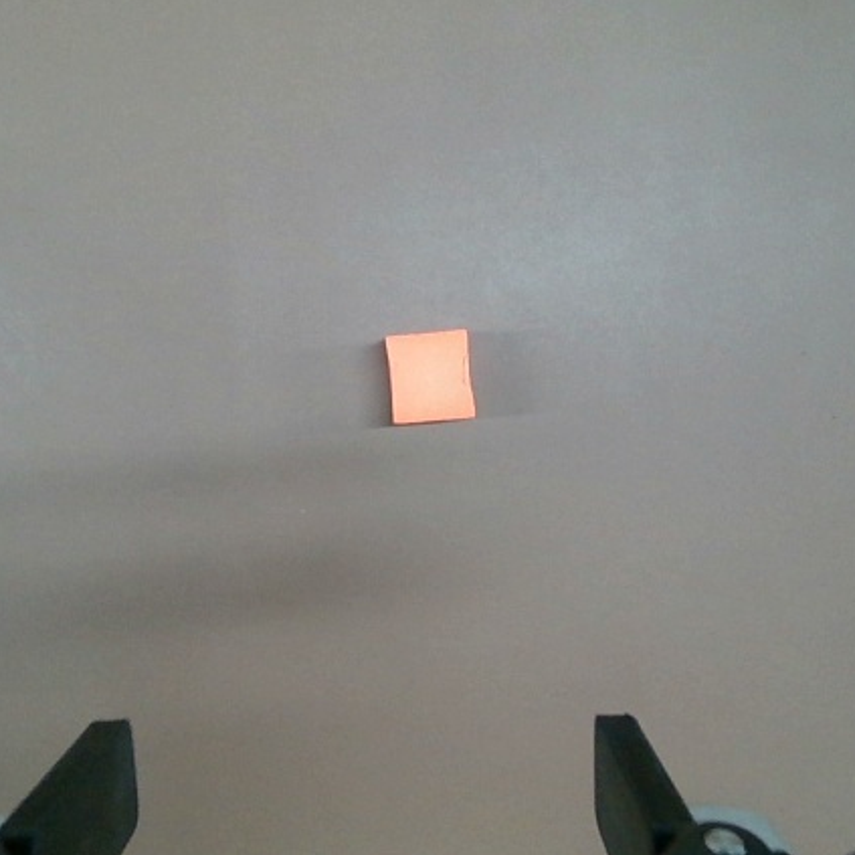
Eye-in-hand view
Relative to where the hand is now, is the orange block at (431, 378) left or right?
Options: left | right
right
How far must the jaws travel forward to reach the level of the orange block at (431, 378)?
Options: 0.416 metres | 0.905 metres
0.416 metres
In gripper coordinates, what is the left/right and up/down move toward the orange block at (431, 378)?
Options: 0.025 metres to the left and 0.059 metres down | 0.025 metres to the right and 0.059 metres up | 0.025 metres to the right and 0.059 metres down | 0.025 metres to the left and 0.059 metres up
0.025 metres to the right and 0.059 metres up
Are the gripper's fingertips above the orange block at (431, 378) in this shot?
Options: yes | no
no
